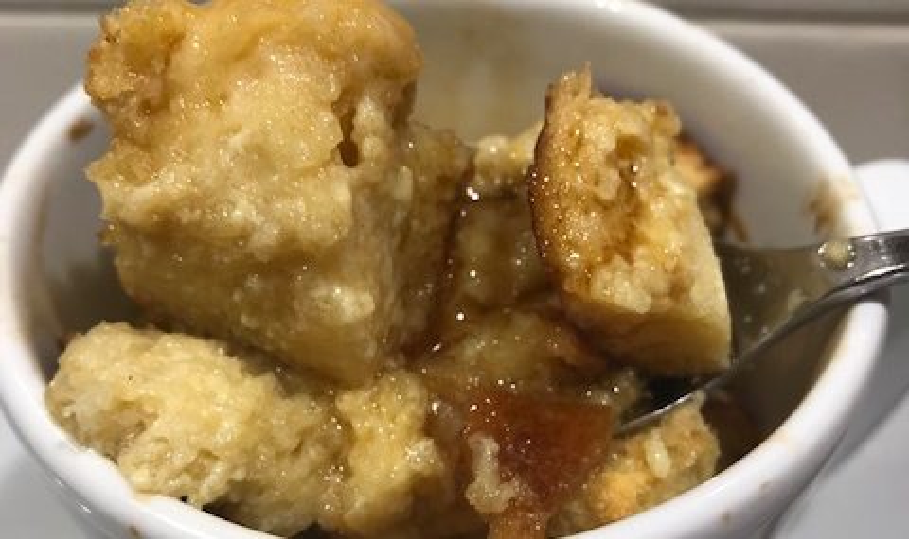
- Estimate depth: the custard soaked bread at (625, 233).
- 19.4 centimeters.
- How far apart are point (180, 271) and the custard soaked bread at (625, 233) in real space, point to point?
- 4.6 centimeters.
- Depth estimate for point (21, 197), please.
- 20.2 centimeters.
